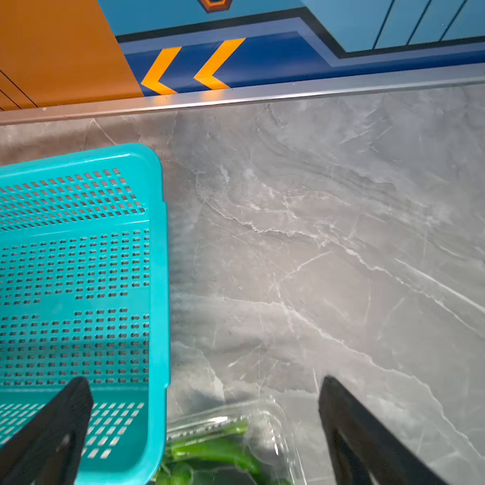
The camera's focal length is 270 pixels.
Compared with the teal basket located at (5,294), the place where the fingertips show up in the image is lower.
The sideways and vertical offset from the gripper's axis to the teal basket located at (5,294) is 27.1 centimetres to the left and 14.2 centimetres down.
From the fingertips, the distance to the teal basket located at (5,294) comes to 38.5 centimetres.
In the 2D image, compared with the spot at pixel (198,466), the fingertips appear higher.
